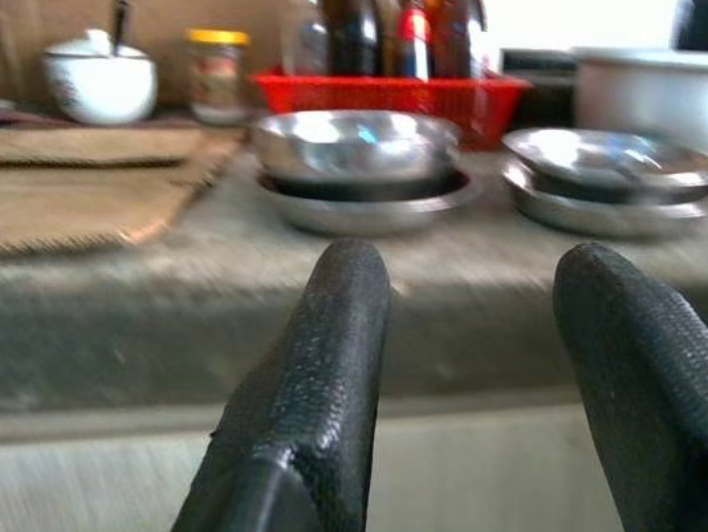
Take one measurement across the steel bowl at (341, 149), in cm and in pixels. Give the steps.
Physical size ≈ 14.2 cm
Endpoints: (255, 149), (456, 149)
Apparent size = 456 − 255 = 201 px
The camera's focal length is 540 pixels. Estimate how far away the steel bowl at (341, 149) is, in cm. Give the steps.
Depth = focal length × physical size / apparent size = 540 × 14.2 / 201 = 38.1 cm
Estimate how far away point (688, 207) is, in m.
0.369
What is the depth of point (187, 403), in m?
0.306
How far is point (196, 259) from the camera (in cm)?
32.1
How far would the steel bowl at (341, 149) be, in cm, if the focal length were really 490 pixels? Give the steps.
Depth = focal length × physical size / apparent size = 490 × 14.2 / 201 = 34.6 cm
